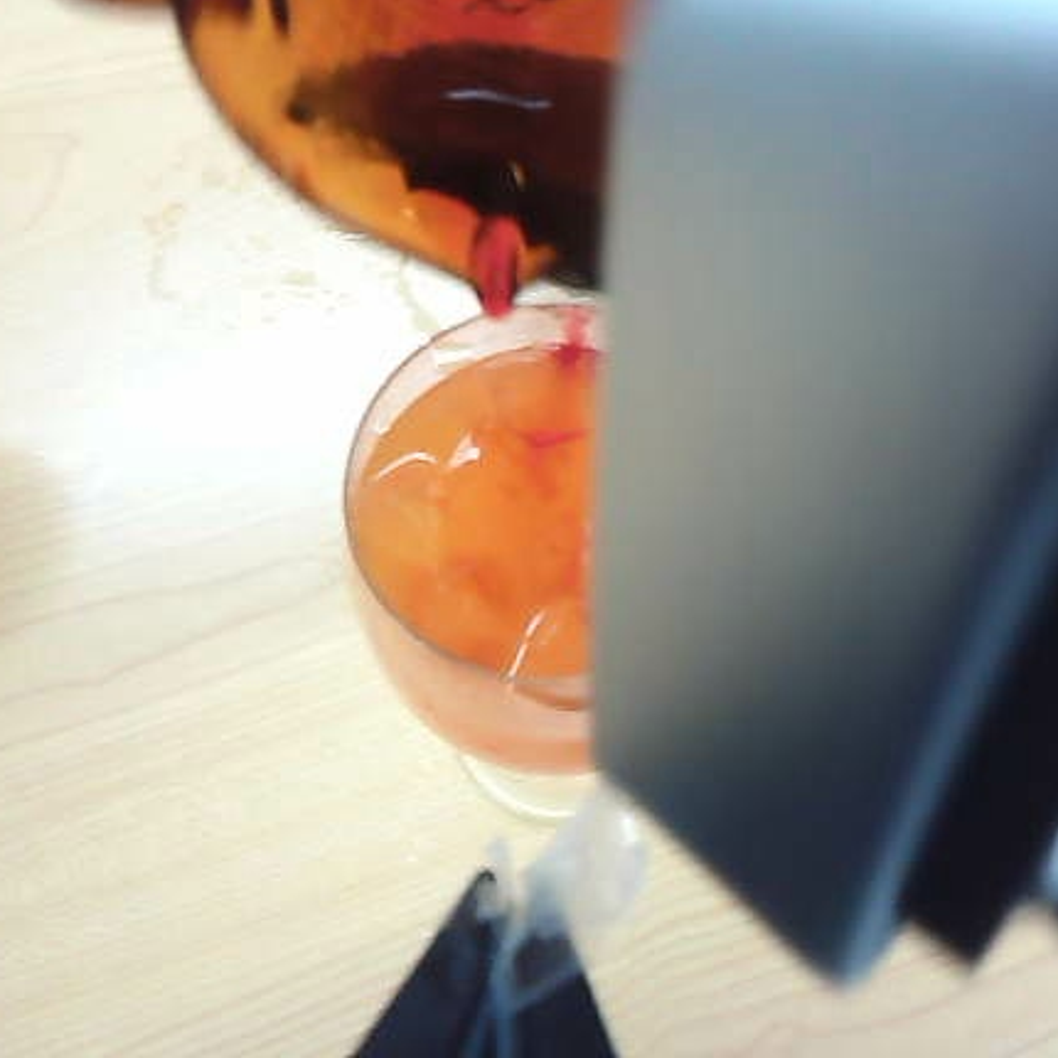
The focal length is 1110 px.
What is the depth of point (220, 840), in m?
0.340
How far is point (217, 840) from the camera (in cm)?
34.0
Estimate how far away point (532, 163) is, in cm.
12.3
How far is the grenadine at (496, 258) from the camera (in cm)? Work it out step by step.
Actual size: about 1.1 cm
Edges: (490, 313), (502, 218)
Size in pixels = sqrt((502 - 490)^2 + (313 - 218)^2) = 96 px
Distance = focal length * actual size / size in pixels = 1110 * 1.1 / 96 = 12.7 cm
